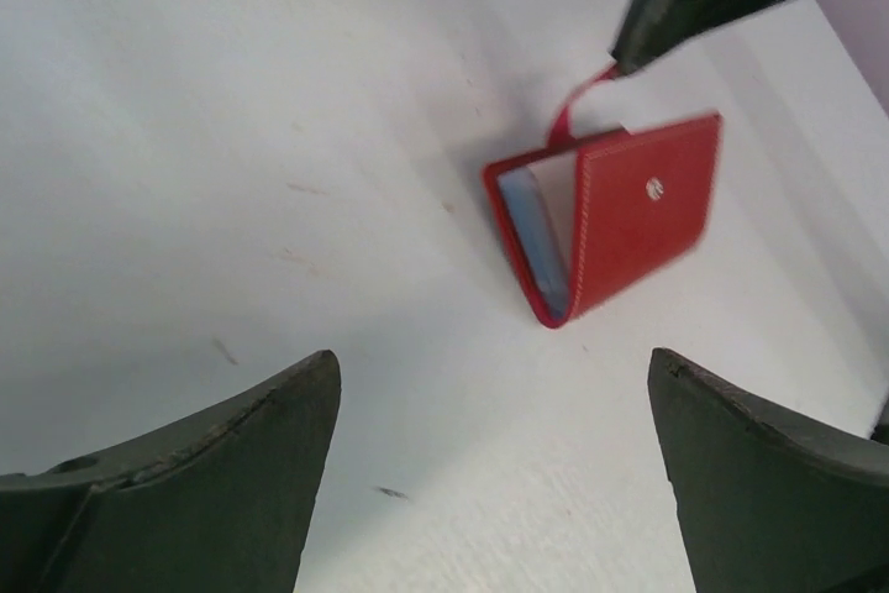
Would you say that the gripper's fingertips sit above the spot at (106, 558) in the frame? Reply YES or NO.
YES
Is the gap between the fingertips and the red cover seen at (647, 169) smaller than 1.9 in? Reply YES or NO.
NO
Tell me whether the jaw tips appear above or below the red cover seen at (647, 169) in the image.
below
